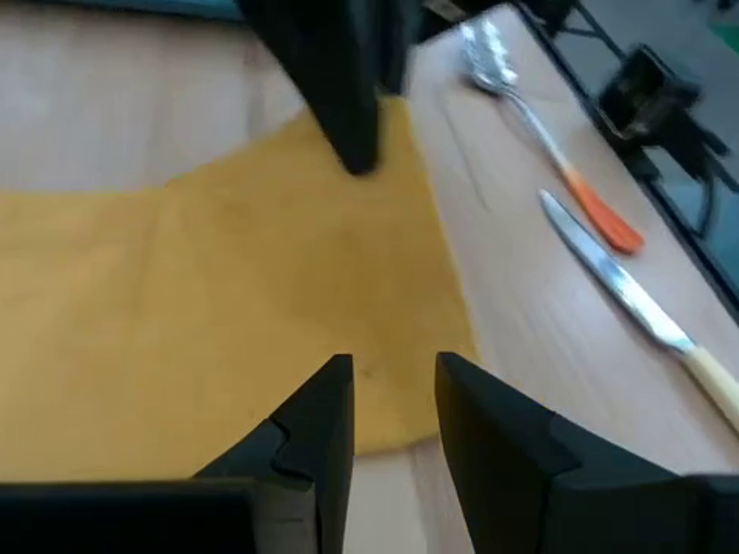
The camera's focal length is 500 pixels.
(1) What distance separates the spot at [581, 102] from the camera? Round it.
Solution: 36 cm
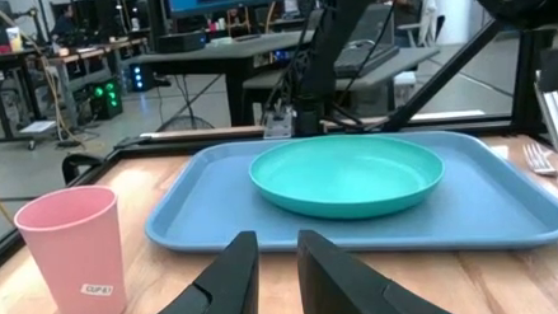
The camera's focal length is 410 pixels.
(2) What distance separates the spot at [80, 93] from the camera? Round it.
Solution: 447 cm
